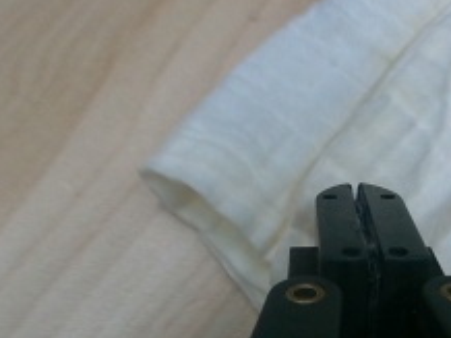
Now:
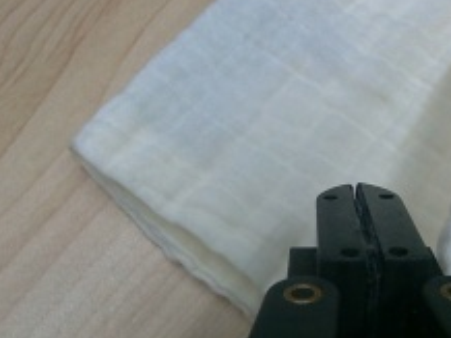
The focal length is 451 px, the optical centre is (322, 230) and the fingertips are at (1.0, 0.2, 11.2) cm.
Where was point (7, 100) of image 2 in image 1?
[45, 119]
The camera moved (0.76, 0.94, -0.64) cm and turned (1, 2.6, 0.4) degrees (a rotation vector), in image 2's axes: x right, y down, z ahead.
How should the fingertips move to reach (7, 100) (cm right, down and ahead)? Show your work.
In image 1: (45, 119)
Lens distortion: small
Without the rotation = (45, 119) rotated by (-1, -2.6, -0.4) degrees = (16, 126)
Parallax in y = 126 - 100 = 26 px
Pixels from centre = 126 - 230 = -104 px
Depth = (focal length * move down - pixels from centre * move ahead) / parallax = (451 * 0.94 - (-104) * (-0.64)) / 26 = (423.94 - 66.56) / 26 = 357.38 / 26 = 13.7 cm
Right of the camera = (x - centre x) * depth / focal length = (7 - 322) * 13.7 / 451 = -9.6 cm
Down from the camera = (y - centre y) * depth / focal length = (100 - 230) * 13.7 / 451 = -3.9 cm
From the fingertips = (right, down, depth) - fingertips = (-9.6, -3.9, 13.7) - (1.0, 0.2, 11.2) = (-10.6, -4.1, 2.5) cm
Is that point where the fingertips would close? no
